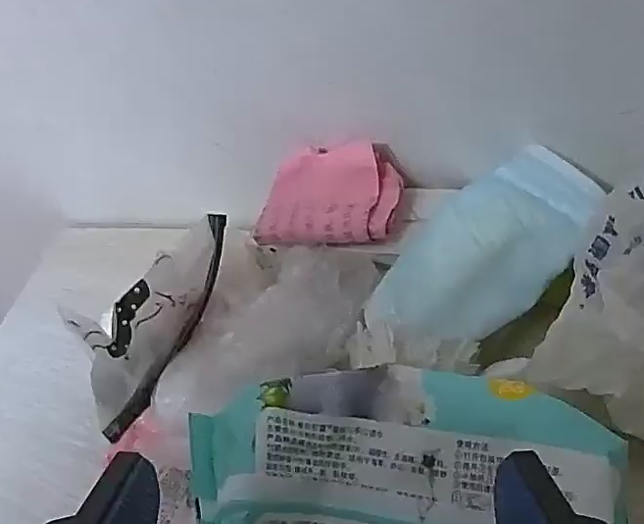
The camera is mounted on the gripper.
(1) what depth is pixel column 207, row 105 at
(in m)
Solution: That's 0.388 metres.
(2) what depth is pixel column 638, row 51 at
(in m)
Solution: That's 0.252 metres.
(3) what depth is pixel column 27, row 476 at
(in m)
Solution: That's 0.357 metres.
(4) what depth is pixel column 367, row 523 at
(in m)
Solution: That's 0.232 metres.
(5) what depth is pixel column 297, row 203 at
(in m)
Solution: That's 0.366 metres.
